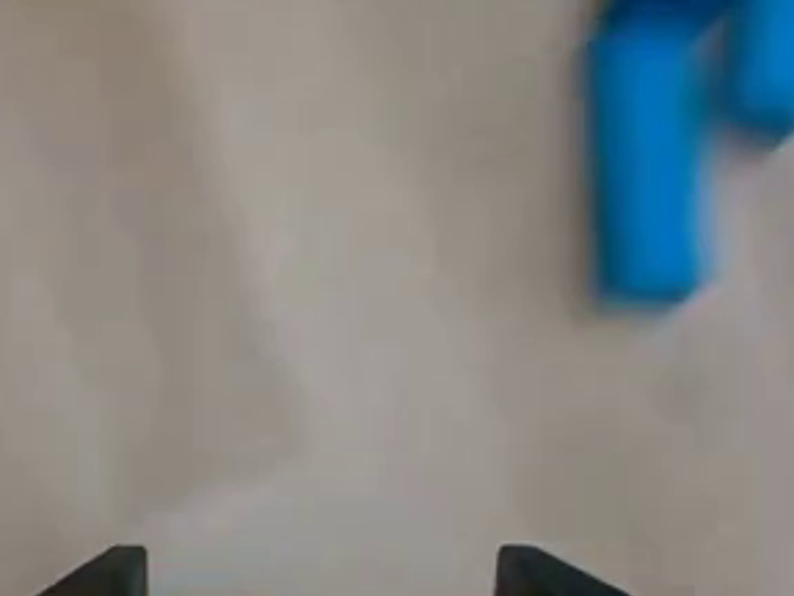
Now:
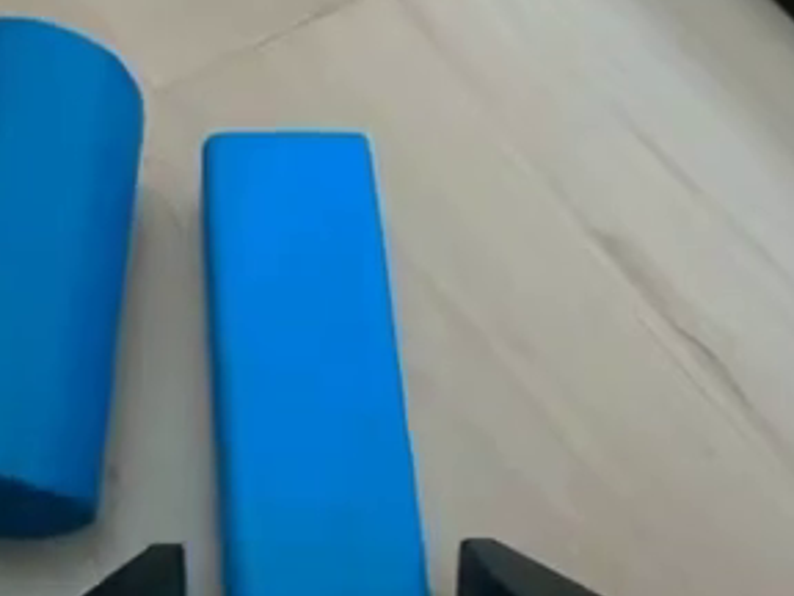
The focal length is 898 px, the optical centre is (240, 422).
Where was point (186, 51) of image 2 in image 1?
out of view
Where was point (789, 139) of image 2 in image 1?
out of view
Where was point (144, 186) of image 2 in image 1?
out of view
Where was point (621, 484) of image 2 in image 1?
out of view
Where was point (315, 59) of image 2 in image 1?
out of view
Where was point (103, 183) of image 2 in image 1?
out of view
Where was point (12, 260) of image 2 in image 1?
out of view
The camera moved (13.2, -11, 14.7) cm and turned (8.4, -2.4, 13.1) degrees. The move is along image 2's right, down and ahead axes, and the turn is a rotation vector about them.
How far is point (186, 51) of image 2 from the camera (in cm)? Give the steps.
In image 1: out of view, so can't triangulate
Depth ≈ 15.0 cm
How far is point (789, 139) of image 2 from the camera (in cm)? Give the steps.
In image 1: out of view, so can't triangulate
Depth ≈ 15.4 cm
